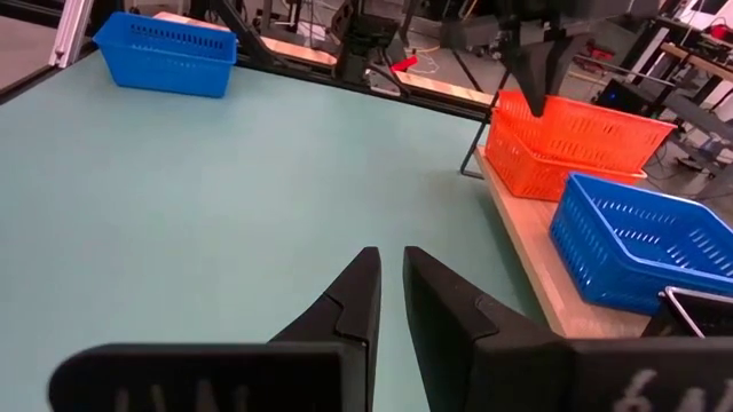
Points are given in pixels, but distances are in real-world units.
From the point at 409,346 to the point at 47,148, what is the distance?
0.365 metres

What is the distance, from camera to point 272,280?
294mm

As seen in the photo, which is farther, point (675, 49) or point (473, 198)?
point (675, 49)

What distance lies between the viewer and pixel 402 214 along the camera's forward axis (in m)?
0.400

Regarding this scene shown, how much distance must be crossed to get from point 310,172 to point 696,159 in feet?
10.551

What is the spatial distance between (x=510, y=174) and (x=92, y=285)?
0.391m

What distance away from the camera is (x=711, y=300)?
235mm

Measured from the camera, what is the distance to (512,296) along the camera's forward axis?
34.8cm

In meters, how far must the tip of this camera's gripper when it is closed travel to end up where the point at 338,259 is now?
0.225

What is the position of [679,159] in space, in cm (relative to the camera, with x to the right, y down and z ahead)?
(237.7, -33.9, 279.7)

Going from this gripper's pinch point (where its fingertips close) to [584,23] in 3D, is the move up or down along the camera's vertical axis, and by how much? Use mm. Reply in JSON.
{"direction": "up", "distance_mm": 174}

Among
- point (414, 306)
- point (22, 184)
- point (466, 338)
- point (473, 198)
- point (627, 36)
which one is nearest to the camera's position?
point (466, 338)

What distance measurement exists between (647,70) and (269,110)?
368.5 centimetres

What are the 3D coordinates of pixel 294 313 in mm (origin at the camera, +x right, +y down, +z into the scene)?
(-51, 80, 277)

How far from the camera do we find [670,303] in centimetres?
23.8

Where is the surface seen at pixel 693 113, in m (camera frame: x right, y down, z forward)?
(2.167, -0.598, 2.444)

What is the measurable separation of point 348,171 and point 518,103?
0.204 metres

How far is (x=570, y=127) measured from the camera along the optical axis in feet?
1.289

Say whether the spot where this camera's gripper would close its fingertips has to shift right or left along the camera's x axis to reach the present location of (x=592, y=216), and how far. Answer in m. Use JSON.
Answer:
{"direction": "right", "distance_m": 0.170}

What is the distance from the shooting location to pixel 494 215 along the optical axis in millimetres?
443

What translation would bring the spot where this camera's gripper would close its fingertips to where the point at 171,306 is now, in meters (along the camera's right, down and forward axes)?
(-0.143, 0.051, 0.148)

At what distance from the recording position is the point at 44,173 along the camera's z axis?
0.317 meters

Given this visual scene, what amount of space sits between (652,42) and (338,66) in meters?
3.747

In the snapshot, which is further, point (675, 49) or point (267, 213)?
point (675, 49)

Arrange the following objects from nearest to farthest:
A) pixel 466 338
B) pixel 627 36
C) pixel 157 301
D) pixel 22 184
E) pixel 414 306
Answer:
pixel 466 338, pixel 414 306, pixel 157 301, pixel 22 184, pixel 627 36

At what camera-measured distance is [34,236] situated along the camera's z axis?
27.0cm

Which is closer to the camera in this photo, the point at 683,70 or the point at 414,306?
the point at 414,306
